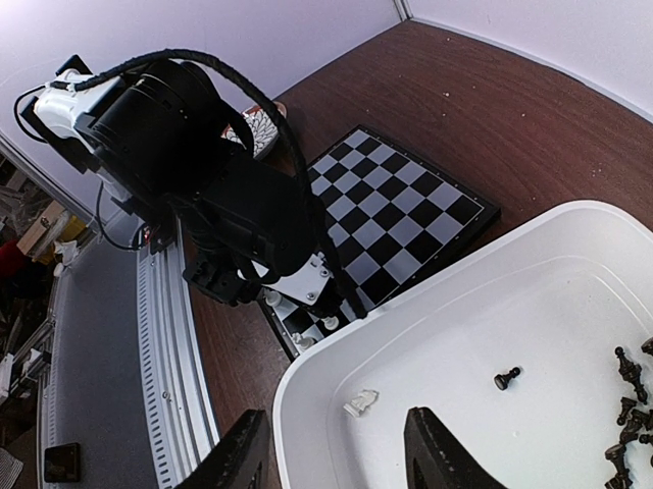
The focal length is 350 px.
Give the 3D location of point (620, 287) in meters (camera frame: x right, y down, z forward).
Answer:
(0.269, 0.043, 0.242)

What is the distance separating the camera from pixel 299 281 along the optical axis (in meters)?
0.297

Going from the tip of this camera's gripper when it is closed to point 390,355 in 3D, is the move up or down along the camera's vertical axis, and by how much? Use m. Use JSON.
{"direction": "down", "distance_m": 0.052}

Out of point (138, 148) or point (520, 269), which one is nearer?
point (138, 148)

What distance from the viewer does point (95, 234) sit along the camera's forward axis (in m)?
0.832

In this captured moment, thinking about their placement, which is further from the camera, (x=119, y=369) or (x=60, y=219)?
(x=60, y=219)

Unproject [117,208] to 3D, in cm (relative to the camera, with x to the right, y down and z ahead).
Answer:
(-56.4, -8.9, 79.2)

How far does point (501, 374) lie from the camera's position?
0.269 meters

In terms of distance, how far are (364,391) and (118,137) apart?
294 millimetres

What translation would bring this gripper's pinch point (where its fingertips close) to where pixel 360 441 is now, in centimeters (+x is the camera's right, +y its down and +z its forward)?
(2.6, 13.4, 19.7)

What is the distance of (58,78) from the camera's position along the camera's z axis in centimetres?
24.9

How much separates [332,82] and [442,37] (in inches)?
10.34

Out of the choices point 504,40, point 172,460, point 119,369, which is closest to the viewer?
point 172,460

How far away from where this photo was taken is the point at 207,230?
225 millimetres

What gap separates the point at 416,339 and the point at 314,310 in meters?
0.100

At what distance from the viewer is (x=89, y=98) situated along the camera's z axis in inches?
7.38

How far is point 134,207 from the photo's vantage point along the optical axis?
1.927 ft

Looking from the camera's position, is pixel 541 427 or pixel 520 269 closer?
pixel 541 427

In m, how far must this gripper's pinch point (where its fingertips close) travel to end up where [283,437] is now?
0.192

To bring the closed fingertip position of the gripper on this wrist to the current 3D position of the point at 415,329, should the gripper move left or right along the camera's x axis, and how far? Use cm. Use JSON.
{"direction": "right", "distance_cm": 7.4}

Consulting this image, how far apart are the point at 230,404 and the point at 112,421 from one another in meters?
0.256

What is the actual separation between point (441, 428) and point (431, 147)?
43.9 centimetres

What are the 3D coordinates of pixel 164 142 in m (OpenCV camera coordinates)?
(-0.094, -0.056, 0.174)

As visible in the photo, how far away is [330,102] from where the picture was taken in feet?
2.116

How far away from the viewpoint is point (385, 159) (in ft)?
1.516

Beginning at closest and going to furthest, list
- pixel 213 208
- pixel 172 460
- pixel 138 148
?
pixel 138 148 → pixel 213 208 → pixel 172 460

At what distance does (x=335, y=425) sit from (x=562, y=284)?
0.258 meters
